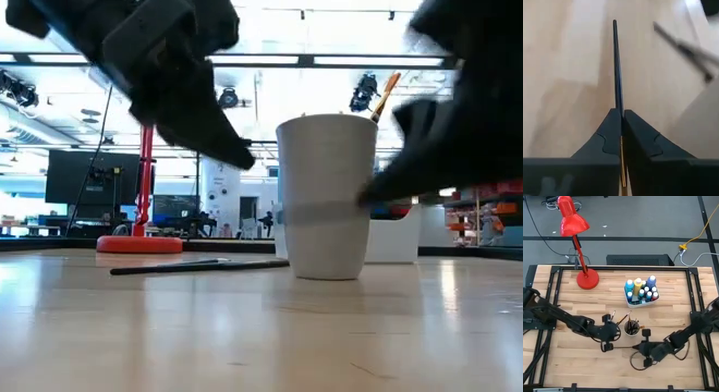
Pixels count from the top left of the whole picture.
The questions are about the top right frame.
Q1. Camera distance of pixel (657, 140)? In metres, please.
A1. 0.071 m

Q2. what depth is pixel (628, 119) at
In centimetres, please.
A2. 9.0 cm

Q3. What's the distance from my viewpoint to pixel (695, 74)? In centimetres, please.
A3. 22.9 cm

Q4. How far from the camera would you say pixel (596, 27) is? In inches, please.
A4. 8.7 in

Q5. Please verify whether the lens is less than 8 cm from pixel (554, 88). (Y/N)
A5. N

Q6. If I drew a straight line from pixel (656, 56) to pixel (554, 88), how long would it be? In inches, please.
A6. 5.0 in

